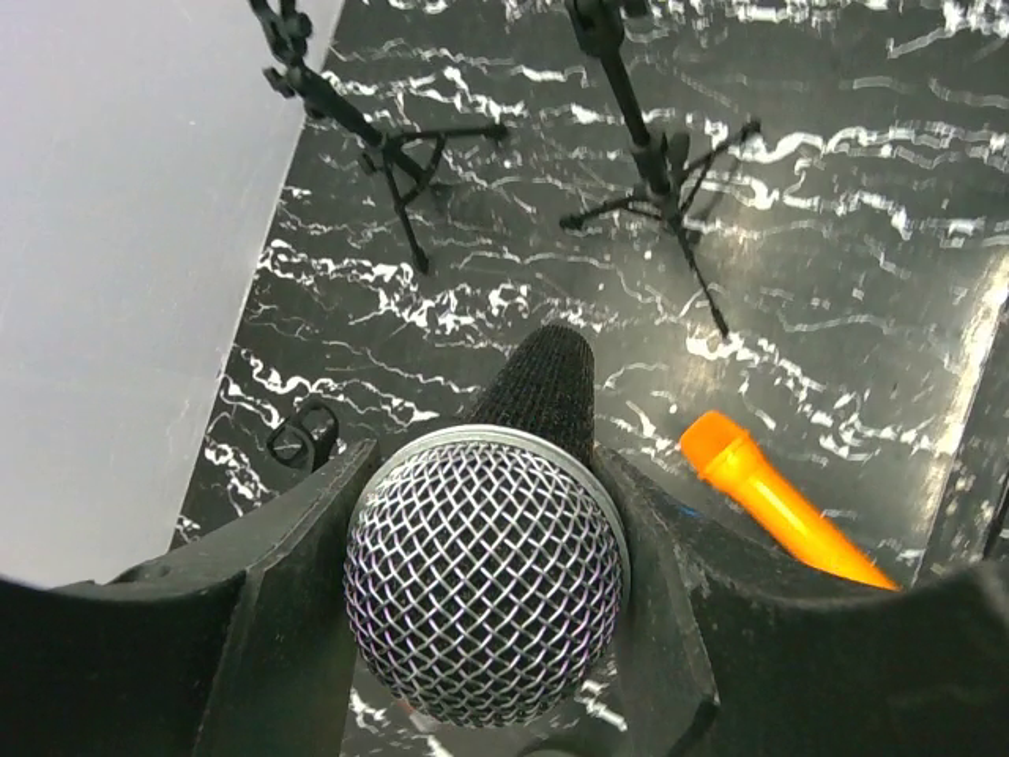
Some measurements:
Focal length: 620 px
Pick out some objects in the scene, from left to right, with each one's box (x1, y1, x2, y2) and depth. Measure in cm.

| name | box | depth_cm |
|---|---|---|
| black tripod stand | [249, 0, 508, 274] | 43.8 |
| black tripod stand | [561, 0, 760, 336] | 44.0 |
| orange microphone | [679, 412, 900, 590] | 44.9 |

